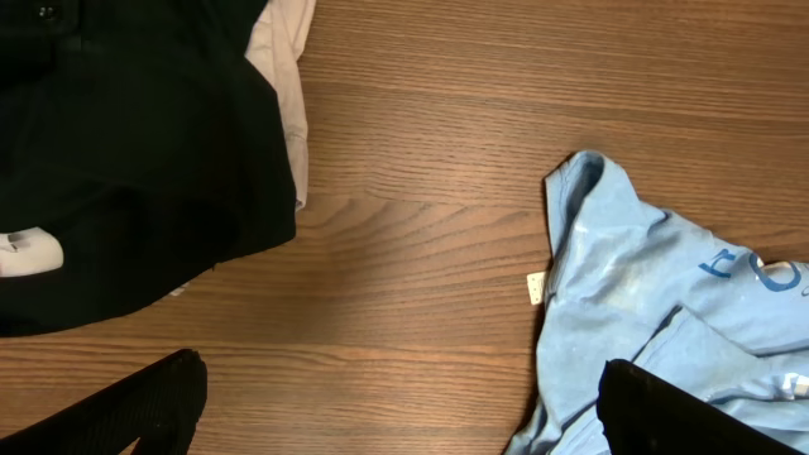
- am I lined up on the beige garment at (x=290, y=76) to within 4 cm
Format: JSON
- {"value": false}
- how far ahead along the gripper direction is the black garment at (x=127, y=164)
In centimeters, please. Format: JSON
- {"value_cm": 9.9}
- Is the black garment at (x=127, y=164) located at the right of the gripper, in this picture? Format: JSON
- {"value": false}
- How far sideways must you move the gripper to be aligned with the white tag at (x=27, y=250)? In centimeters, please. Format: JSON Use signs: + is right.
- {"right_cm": -17.4}
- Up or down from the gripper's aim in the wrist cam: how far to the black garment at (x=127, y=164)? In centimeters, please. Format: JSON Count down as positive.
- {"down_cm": -1.9}
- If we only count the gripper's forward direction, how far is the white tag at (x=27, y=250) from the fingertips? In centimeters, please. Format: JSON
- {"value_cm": 9.2}
